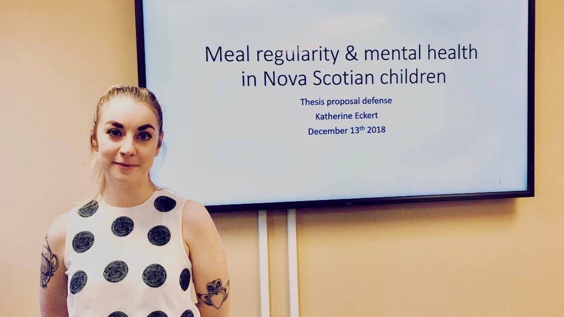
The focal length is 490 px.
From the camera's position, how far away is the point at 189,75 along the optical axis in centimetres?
166

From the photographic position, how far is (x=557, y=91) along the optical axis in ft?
6.17

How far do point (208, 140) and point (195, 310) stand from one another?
27.7 inches

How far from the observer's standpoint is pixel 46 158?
167 cm

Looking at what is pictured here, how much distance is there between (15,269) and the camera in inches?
66.3

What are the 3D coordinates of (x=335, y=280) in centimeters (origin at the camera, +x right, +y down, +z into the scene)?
(20, 45, 182)

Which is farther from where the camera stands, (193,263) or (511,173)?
(511,173)

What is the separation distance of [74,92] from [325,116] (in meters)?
0.86

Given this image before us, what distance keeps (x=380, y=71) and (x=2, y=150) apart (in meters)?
1.33

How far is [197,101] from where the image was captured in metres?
1.67

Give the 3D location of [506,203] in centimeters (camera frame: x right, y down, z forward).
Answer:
(87, 18, 190)

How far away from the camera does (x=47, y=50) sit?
1647 mm

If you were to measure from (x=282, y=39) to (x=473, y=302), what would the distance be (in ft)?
4.04

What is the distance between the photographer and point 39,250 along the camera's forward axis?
168cm

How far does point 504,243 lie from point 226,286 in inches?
48.5

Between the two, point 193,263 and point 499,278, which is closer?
point 193,263

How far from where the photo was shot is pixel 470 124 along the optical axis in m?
1.81

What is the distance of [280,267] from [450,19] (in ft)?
3.58

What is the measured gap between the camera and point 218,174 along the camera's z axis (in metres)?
1.70

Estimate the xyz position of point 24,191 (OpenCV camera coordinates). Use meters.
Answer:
(-0.88, 0.11, 1.67)

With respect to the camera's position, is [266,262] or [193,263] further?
[266,262]
